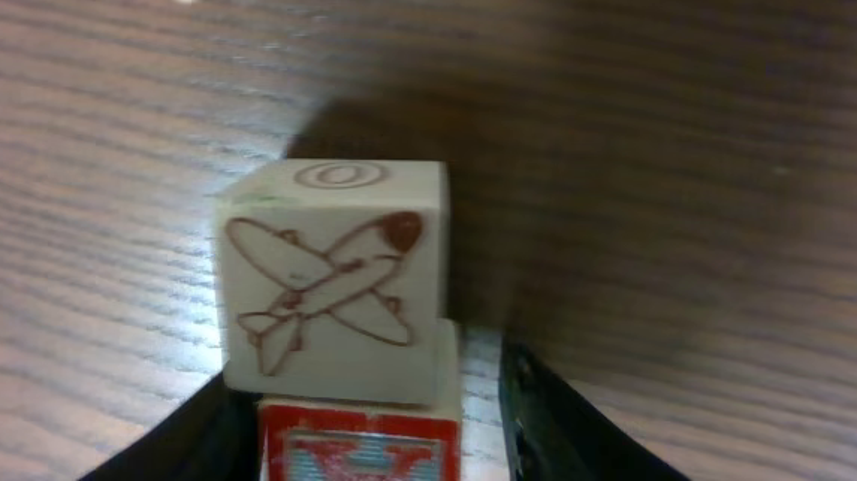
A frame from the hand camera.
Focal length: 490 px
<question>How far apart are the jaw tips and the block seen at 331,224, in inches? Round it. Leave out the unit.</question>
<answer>2</answer>
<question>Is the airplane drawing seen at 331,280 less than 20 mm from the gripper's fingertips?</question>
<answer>No.</answer>
